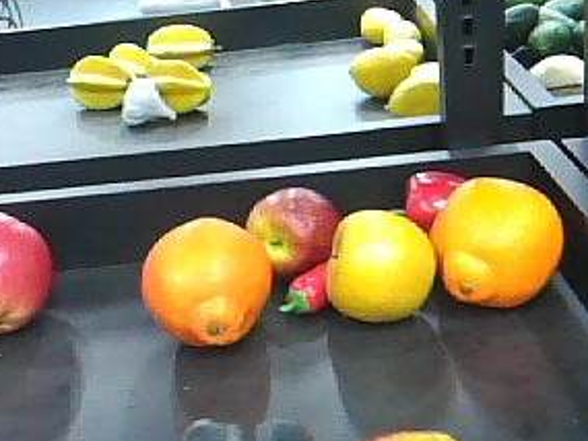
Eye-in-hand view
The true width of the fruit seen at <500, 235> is 8.9 centimeters.
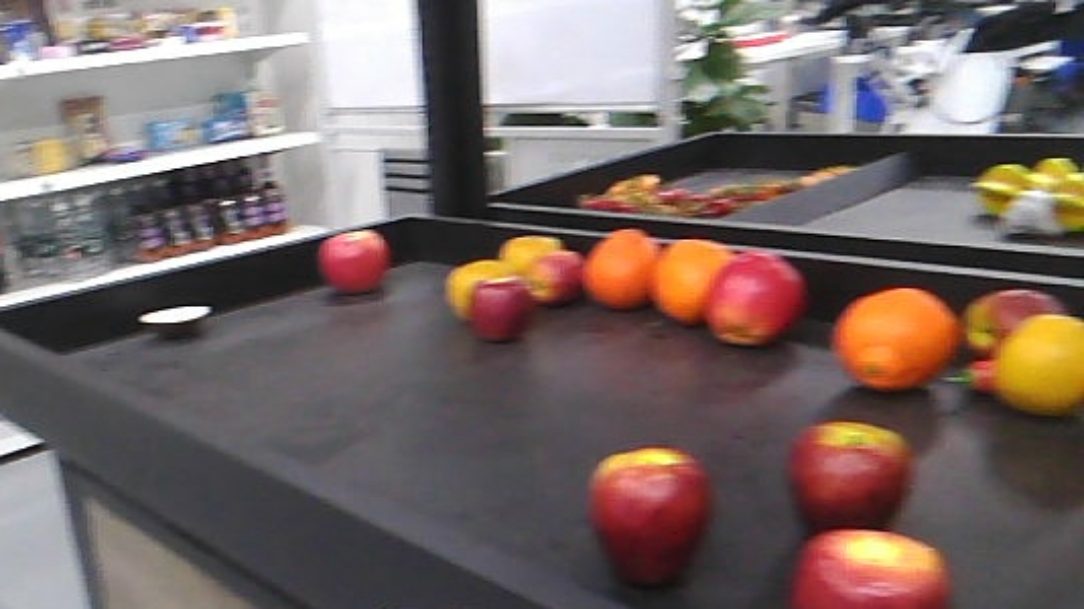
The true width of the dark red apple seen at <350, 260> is 9.8 centimeters.
